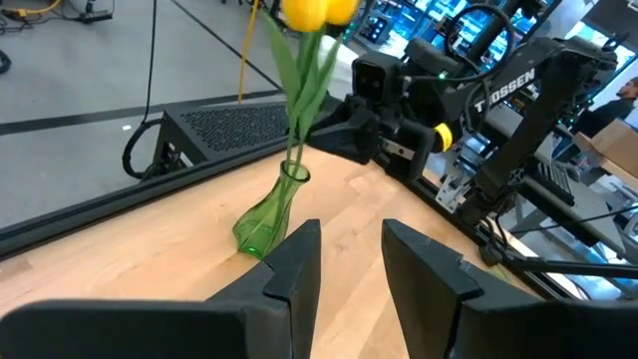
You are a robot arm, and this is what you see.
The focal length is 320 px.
The camera is separated from the spot at pixel 220,148 by 1.01 m.
In the comparison between the spot at pixel 116,32 and the spot at pixel 146,160, the closer to the camera is the spot at pixel 146,160.
The actual distance between the spot at pixel 116,32 and the spot at pixel 368,60 is close to 2.84 m.
The estimated depth of the spot at pixel 368,60 from the camera is 0.36 m.
The spot at pixel 77,196 lies at roughly 1.32 m from the camera.
